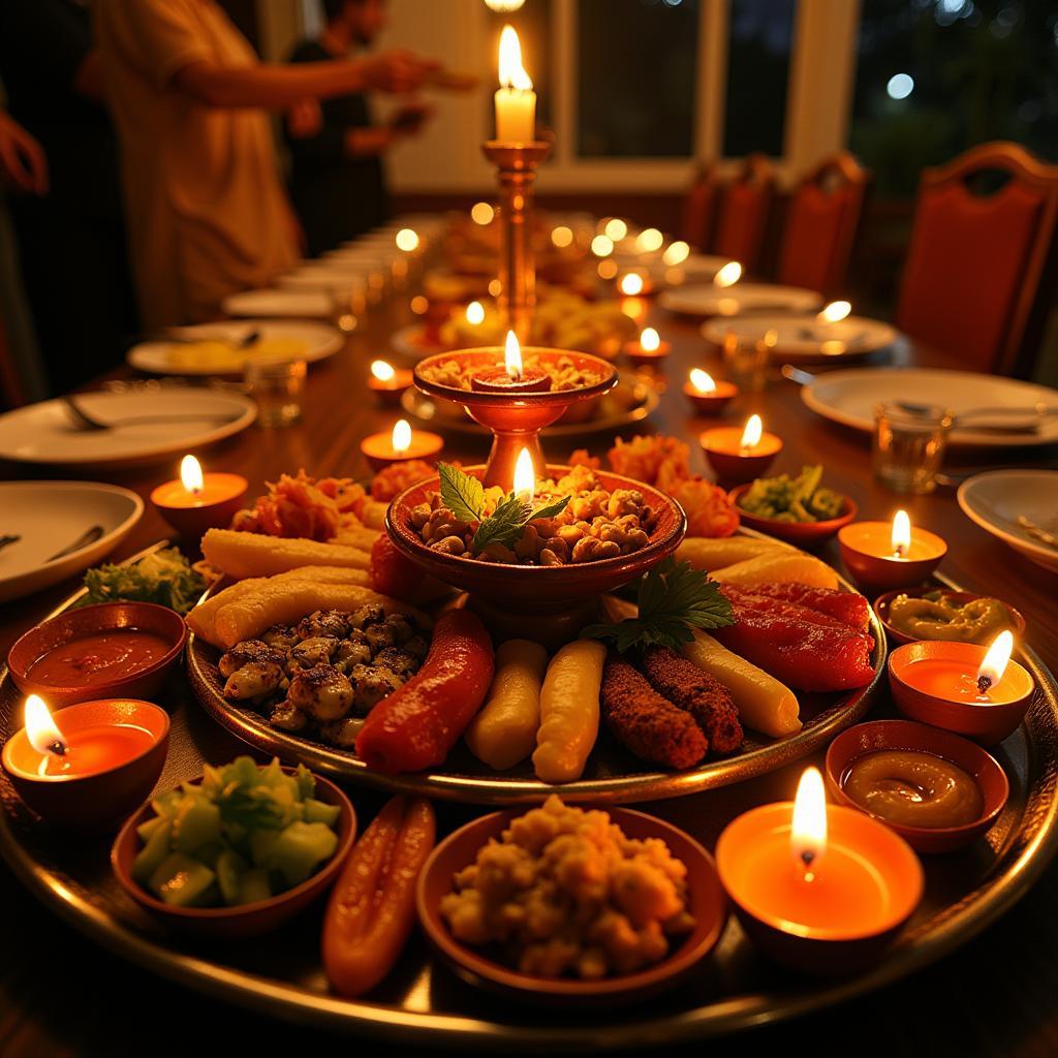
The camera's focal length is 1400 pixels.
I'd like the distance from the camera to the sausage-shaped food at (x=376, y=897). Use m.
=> 0.518
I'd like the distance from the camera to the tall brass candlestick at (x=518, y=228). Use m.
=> 0.978
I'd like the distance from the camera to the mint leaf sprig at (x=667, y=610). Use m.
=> 0.643
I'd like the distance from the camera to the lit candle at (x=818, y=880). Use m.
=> 0.519
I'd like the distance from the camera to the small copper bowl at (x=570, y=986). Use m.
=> 0.474
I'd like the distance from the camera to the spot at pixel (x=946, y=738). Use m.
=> 0.586
